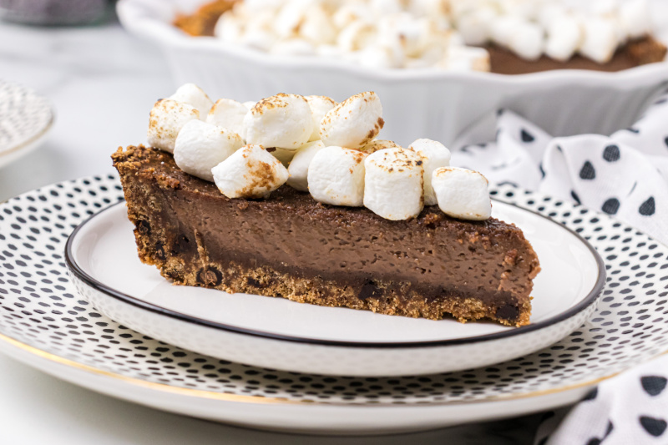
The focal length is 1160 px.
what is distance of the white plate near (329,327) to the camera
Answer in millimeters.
I'd say 287 millimeters.
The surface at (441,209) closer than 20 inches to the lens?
yes
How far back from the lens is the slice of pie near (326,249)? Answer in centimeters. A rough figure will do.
It's 30 centimeters away.
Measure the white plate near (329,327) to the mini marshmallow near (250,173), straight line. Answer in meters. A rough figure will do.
Around 0.04 meters.
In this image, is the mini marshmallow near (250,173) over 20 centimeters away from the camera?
yes
